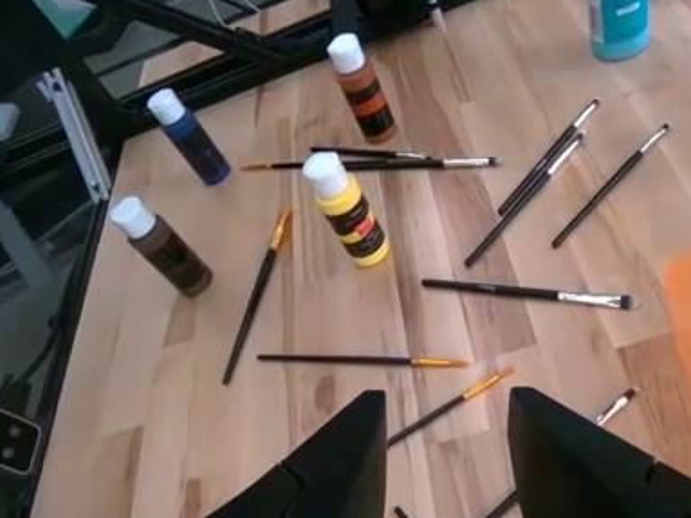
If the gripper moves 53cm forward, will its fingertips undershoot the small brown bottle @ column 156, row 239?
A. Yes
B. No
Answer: B.
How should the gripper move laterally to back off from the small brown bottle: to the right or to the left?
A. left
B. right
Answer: B.
